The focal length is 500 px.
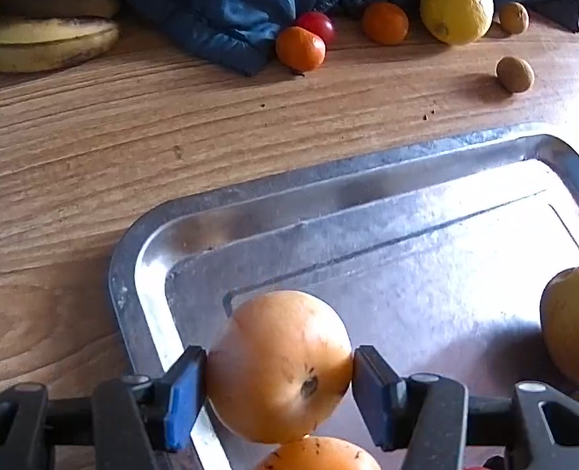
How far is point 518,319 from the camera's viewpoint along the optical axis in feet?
0.73

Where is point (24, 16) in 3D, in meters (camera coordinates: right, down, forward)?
(-0.150, -0.125, 0.230)

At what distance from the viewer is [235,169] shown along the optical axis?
0.776 ft

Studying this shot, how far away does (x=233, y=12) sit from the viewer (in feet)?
0.86

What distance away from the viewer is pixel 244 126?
0.25 m

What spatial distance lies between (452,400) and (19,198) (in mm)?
202

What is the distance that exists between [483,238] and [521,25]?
0.23 m

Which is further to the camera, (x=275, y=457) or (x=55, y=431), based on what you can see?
(x=275, y=457)

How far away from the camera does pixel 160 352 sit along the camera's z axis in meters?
0.17

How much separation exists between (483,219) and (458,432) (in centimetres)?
19.5

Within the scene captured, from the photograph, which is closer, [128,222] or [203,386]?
[203,386]

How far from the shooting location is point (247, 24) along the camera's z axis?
0.883 feet

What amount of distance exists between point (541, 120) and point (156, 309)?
287 millimetres

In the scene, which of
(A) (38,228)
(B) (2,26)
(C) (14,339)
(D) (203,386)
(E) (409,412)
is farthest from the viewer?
(B) (2,26)

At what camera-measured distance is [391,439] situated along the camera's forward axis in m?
0.10

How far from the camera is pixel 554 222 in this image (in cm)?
26.2

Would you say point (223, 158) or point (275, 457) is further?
point (223, 158)

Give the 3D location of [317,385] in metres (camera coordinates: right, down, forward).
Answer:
(0.008, 0.040, 0.127)

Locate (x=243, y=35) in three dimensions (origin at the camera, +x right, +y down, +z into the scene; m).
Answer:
(-0.026, -0.116, 0.269)

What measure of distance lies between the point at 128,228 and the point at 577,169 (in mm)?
273

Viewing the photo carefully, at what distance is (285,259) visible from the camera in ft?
0.70

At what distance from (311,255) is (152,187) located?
0.08m

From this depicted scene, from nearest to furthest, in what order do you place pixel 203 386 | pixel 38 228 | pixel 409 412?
pixel 409 412
pixel 203 386
pixel 38 228
